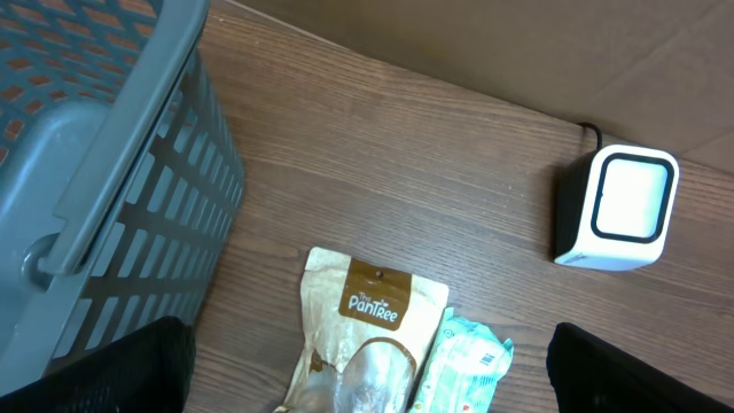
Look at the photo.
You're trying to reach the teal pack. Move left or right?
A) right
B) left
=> A
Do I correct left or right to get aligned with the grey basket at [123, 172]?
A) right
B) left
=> B
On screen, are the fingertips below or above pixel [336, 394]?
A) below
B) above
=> B
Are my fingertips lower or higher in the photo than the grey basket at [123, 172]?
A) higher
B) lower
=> B
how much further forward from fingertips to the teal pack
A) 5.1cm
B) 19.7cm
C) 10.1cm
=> B
